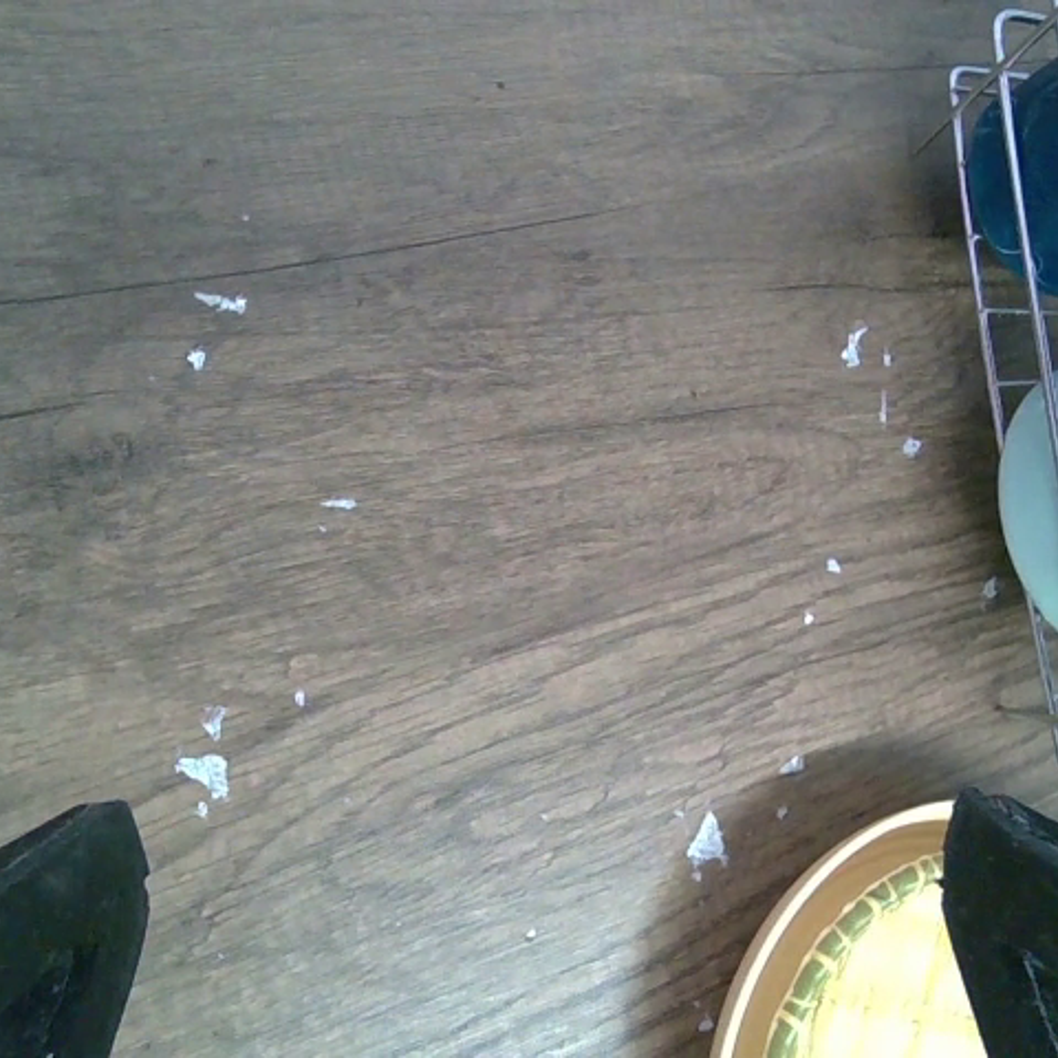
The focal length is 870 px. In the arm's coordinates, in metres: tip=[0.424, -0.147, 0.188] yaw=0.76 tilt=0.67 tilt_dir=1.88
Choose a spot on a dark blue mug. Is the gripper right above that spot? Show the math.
Dark blue mug: pixel (1045, 186)
Where the gripper would land: (351, 744)
Gap right in the image ≈ 0.231 m
Gap up in the image ≈ 0.188 m
Image right, in the arm's axes = (cos(yaw), sin(yaw)) = (cos(0.76), sin(0.76)) = (0.725, 0.689)
Image up, in the arm's axes = (-sin(yaw), cos(yaw)) = (-0.689, 0.725)
Move = gap right × image right + gap up × image up = 0.231 × (0.725, 0.689) + 0.188 × (-0.689, 0.725) = (0.038, 0.295) m
Goal = tip + move = (0.424, -0.147) + (0.038, 0.295) = (0.462, 0.148) m
Length of the move = √(0.038² + 0.295²) = 0.297 m
Lined up (within 0.02 m)? 0.297 ≥ 0.02, so no
